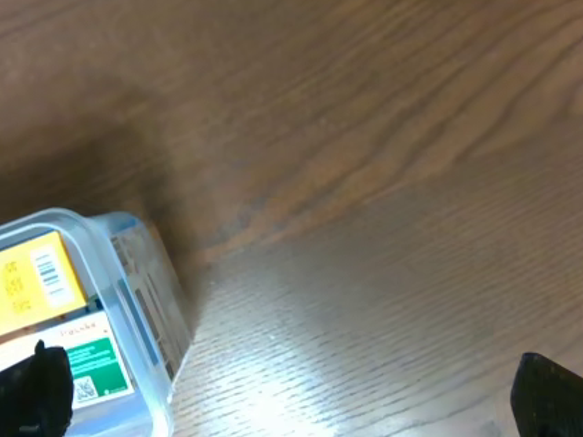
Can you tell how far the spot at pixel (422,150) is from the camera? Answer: 29.4cm
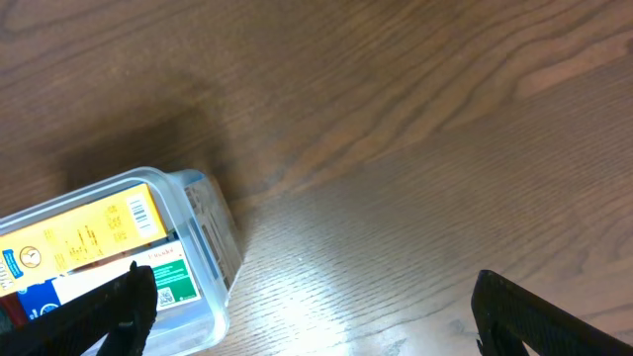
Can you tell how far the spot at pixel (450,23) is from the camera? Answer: 28.1cm
